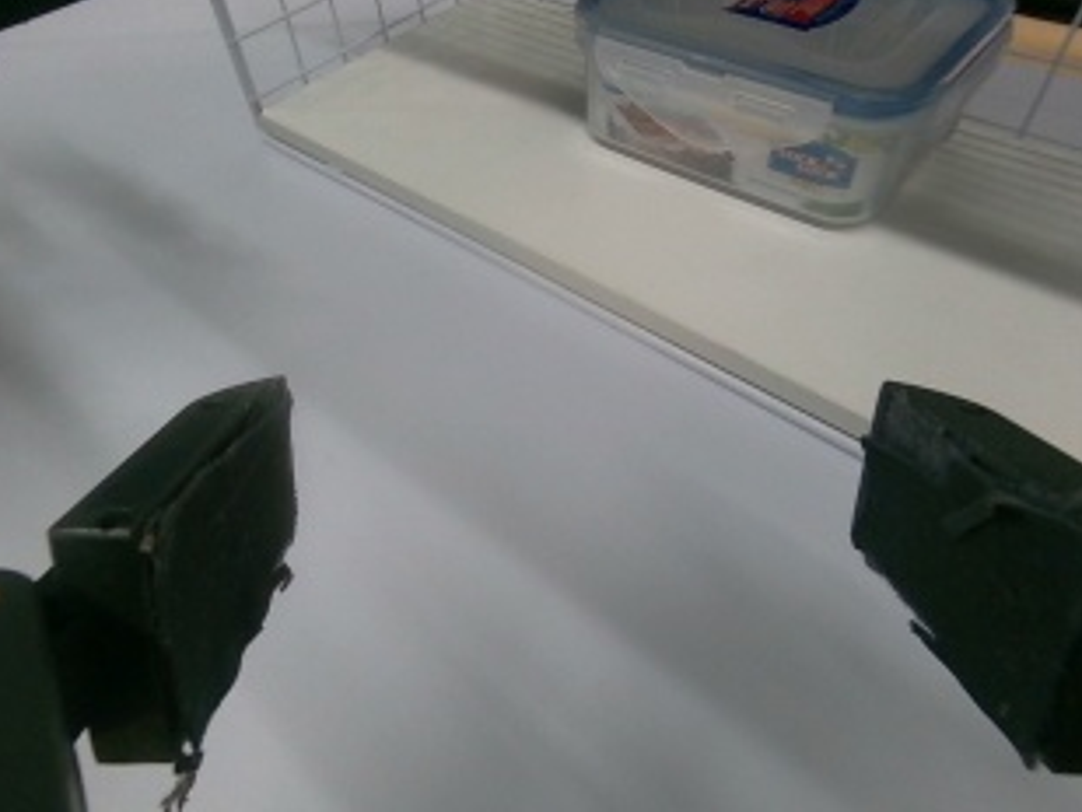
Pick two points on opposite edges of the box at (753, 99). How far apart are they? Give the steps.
Actual size ≈ 12.3 cm
Opposite edges: (586, 99), (968, 99)
Size in the image = 968 − 586 = 382 px
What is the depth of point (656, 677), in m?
0.174
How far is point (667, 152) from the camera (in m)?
0.274
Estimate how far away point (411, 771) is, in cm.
16.5
